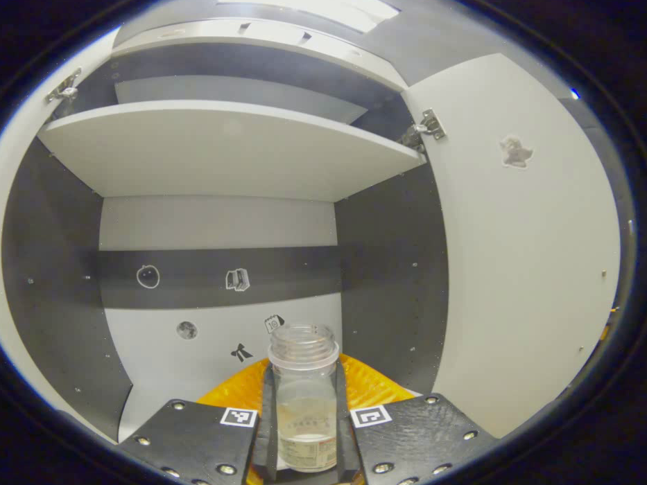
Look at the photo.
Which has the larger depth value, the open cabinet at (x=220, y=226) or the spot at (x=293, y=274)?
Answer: the spot at (x=293, y=274)
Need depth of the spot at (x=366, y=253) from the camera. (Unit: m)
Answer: ~0.427 m
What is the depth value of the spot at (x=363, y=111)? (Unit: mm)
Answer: ~380 mm
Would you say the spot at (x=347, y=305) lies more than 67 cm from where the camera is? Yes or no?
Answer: no
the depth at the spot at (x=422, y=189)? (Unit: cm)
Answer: ~31.1 cm
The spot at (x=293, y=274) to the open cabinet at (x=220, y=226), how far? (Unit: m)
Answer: ~0.175 m
